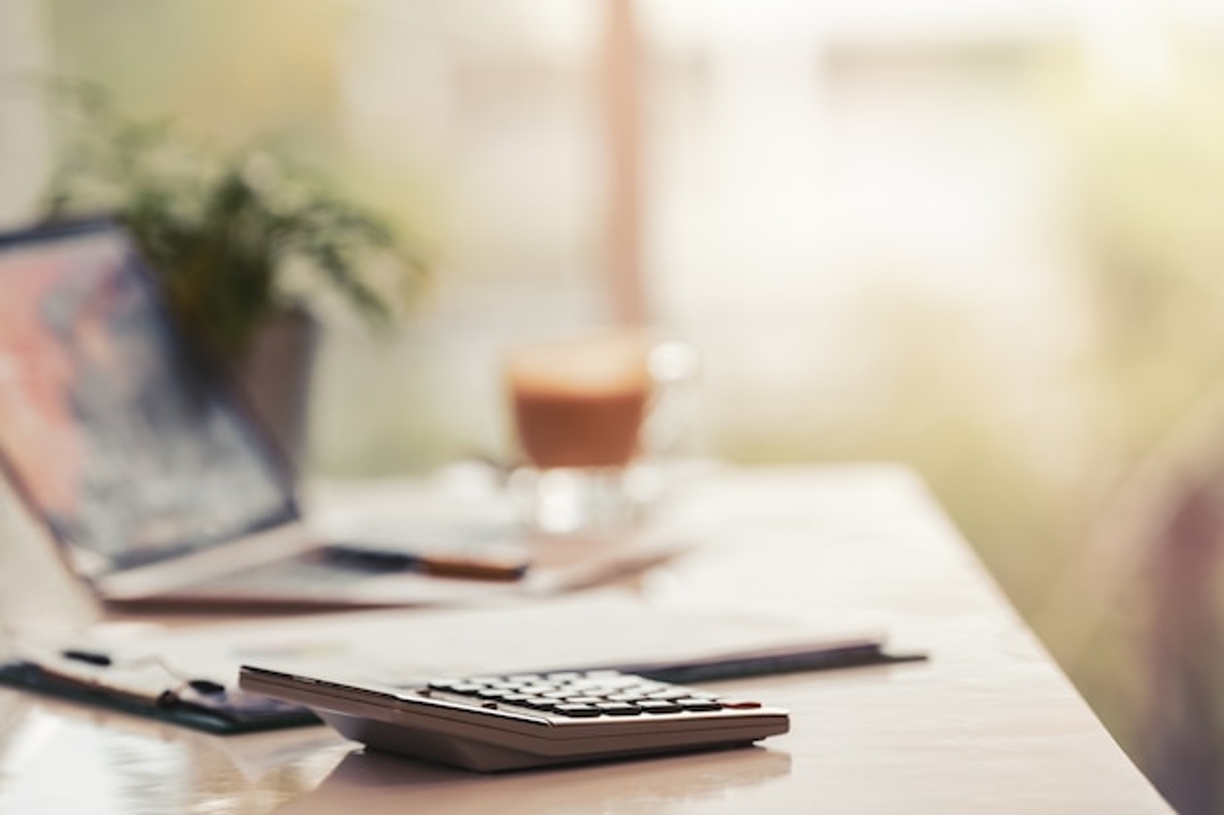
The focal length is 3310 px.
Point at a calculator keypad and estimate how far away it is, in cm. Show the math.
Pixel: (579, 694)
Edges: (419, 690), (759, 706)
Size in the image = sqrt((759 - 419)^2 + (706 - 690)^2) = 340 px
Physical size: about 12.0 cm
Depth = focal length * physical size / size in the image = 3310 * 12.0 / 340 = 116.8 cm
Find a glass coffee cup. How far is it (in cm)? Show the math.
Pixel: (593, 425)
Edges: (552, 534), (628, 329)
Size in the image = sqrt((628 - 552)^2 + (534 - 329)^2) = 219 px
Physical size: about 11.4 cm
Depth = focal length * physical size / size in the image = 3310 * 11.4 / 219 = 172.3 cm
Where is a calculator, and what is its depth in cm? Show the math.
Pixel: (524, 716)
Edges: (243, 688), (786, 728)
Size in the image = sqrt((786 - 243)^2 + (728 - 688)^2) = 544 px
Physical size: about 19.0 cm
Depth = focal length * physical size / size in the image = 3310 * 19.0 / 544 = 115.6 cm
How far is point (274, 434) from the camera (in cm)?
170.1
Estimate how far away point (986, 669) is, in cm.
127.3
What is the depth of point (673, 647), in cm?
129.0
